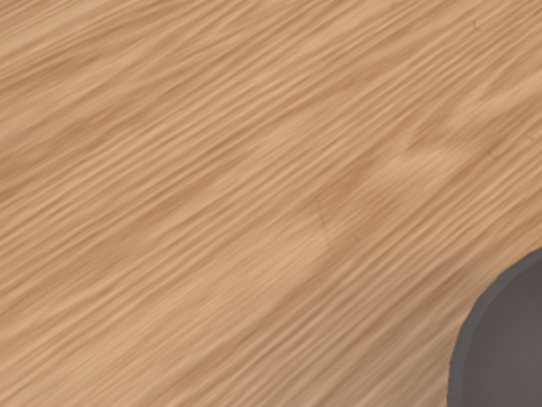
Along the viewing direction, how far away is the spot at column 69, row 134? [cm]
27.3 centimetres

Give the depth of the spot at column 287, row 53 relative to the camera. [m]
0.301 metres

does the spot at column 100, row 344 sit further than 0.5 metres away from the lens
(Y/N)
N

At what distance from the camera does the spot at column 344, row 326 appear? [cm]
21.5 centimetres

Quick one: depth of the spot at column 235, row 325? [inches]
8.5 inches

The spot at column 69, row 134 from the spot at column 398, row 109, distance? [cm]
11.0 centimetres

